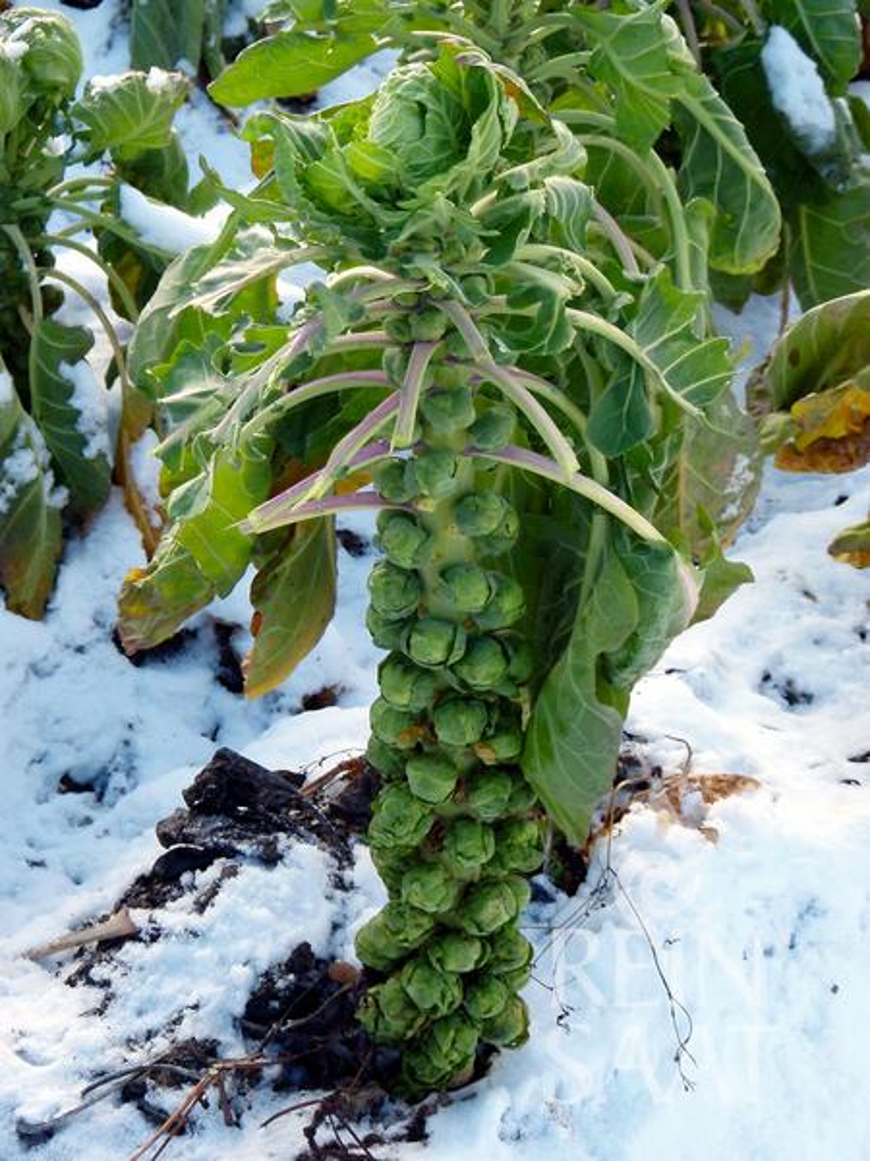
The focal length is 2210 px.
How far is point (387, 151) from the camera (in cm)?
114.3
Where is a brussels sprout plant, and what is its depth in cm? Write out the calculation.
Location: (461, 482)
Edges: (406, 64), (468, 1071)
Apparent size = sqrt((468 - 406)^2 + (1071 - 64)^2) = 1009 px
Physical size ≈ 59.1 cm
Depth = focal length * physical size / apparent size = 2210 * 59.1 / 1009 = 129.4 cm
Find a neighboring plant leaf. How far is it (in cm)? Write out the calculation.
Location: (725, 178)
Edges: (687, 72), (758, 269)
Apparent size = sqrt((758 - 687)^2 + (269 - 72)^2) = 209 px
Physical size ≈ 15.0 cm
Depth = focal length * physical size / apparent size = 2210 * 15.0 / 209 = 158.6 cm
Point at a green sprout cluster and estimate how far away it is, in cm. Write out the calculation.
Location: (451, 745)
Edges: (434, 310), (451, 1082)
Apparent size = sqrt((451 - 434)^2 + (1082 - 310)^2) = 772 px
Physical size ≈ 46.4 cm
Depth = focal length * physical size / apparent size = 2210 * 46.4 / 772 = 132.8 cm
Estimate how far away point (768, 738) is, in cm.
170.8
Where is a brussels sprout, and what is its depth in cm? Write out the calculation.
Location: (393, 935)
Edges: (360, 956), (426, 912)
Apparent size = sqrt((426 - 360)^2 + (956 - 912)^2) = 79 px
Physical size ≈ 5.0 cm
Depth = focal length * physical size / apparent size = 2210 * 5.0 / 79 = 139.9 cm
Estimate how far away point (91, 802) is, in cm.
180.9
